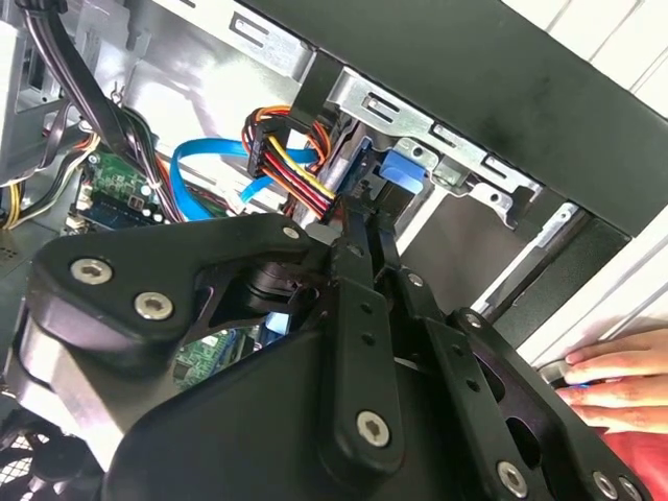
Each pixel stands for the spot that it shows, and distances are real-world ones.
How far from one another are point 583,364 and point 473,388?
371 mm

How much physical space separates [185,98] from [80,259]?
262mm

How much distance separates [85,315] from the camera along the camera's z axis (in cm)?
6.6

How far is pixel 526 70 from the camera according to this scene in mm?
124

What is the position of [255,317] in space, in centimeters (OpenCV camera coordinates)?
(-2.1, 1.9, 11.4)

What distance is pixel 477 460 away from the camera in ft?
0.22

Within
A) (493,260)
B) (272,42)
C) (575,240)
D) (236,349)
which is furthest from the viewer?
(236,349)

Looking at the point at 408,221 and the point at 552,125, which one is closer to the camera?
the point at 552,125

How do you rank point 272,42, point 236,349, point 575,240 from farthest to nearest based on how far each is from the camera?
point 236,349, point 575,240, point 272,42

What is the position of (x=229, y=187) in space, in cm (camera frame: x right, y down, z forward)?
(-6.8, -3.9, 27.1)

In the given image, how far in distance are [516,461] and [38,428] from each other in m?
0.41

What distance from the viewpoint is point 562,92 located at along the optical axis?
127 mm

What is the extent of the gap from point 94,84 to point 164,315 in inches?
6.19

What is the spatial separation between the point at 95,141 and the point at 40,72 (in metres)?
0.08

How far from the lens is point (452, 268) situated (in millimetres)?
242

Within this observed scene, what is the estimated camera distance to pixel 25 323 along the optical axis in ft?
0.24

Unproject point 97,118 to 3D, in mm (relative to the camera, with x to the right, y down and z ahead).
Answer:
(-108, -60, 189)

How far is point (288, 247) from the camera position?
0.11 meters

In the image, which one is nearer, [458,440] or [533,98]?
[458,440]

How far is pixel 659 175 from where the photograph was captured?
0.14 meters

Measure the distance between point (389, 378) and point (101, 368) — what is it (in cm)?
5.0

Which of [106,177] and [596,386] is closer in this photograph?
[106,177]

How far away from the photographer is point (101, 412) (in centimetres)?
6.6
